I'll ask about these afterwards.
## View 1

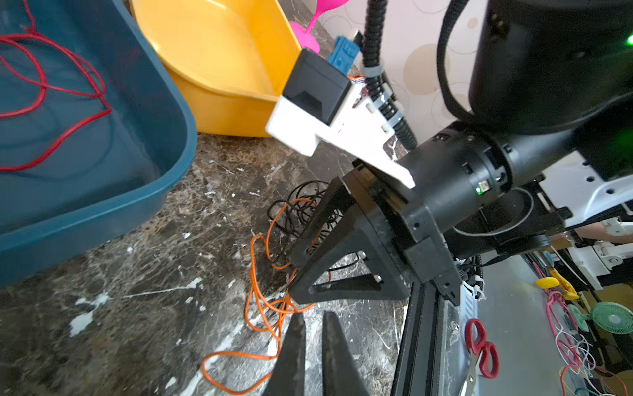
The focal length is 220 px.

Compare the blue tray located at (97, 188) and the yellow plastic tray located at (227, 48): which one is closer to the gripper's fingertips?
The blue tray.
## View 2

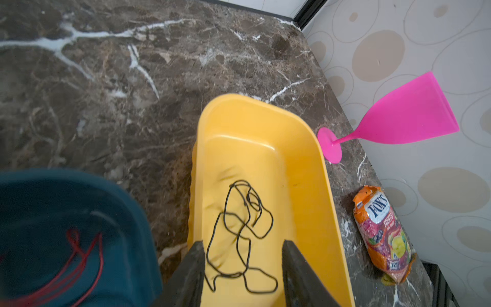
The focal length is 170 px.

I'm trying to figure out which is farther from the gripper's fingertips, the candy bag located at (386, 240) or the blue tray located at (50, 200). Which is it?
The candy bag.
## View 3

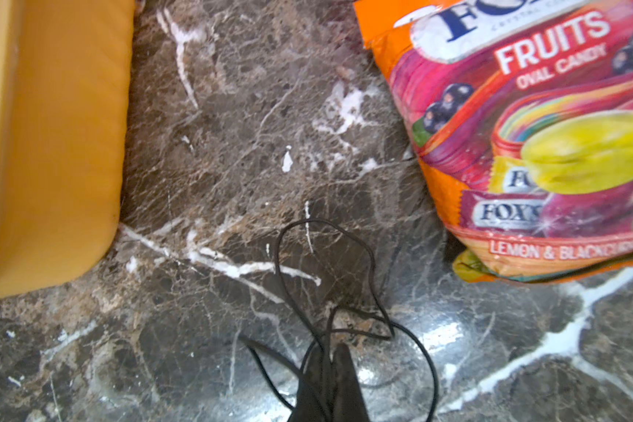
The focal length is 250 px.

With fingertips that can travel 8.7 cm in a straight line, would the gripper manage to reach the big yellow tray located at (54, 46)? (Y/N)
N.
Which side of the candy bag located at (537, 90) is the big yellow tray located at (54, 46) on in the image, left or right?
Left.
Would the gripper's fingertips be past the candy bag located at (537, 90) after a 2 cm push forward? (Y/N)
N.
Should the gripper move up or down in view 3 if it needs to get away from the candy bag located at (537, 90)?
Down.
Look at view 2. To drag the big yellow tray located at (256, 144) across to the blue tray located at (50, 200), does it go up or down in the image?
Down.
